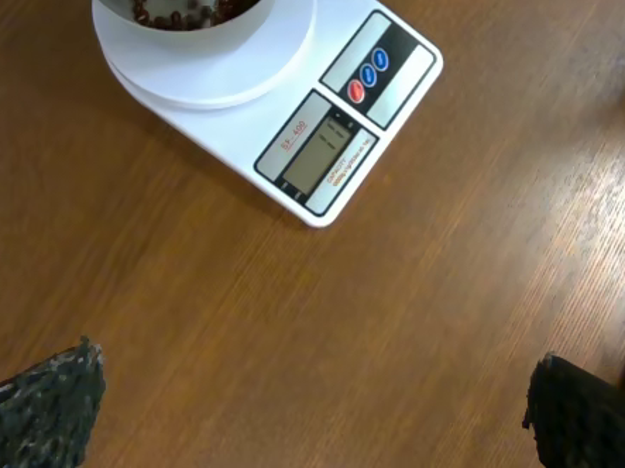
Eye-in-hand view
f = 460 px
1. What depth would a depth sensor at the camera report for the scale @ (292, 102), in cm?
About 30 centimetres
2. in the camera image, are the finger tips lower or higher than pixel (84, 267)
Lower
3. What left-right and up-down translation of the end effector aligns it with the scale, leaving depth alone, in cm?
Left: 2 centimetres and up: 1 centimetre
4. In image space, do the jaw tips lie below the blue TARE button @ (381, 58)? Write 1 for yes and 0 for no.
1
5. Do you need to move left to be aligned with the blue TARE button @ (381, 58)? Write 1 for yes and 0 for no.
0
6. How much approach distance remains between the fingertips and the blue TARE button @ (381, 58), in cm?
About 26 centimetres
